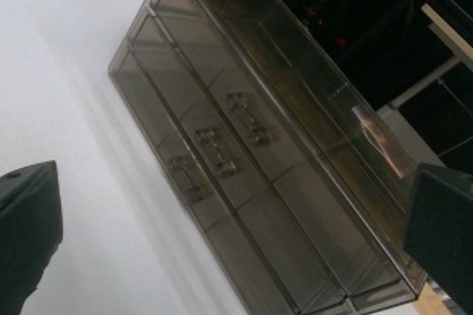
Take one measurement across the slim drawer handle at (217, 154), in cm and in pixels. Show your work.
Real size ≈ 3.5 cm
Endpoints: (203, 130), (230, 175)
Size in the image = sqrt((230 - 203)^2 + (175 - 130)^2) = 52 px
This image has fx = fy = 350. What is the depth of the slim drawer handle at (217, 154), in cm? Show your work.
Depth = focal length * real size / size in the image = 350 * 3.5 / 52 = 23.6 cm
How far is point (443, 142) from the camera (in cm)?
141.5
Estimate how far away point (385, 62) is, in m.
1.514
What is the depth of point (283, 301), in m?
0.209
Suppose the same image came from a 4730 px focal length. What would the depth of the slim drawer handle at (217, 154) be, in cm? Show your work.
Depth = focal length * real size / size in the image = 4730 * 3.5 / 52 = 318.4 cm
